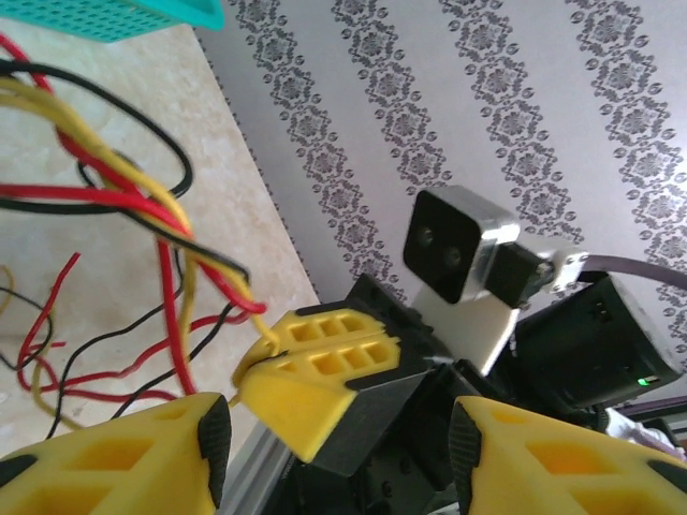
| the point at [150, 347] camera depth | 312 millimeters |
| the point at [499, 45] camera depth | 546 millimeters |
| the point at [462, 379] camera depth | 181 millimeters |
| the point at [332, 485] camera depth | 379 millimeters |
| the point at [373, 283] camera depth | 222 millimeters |
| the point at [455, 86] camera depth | 573 millimeters |
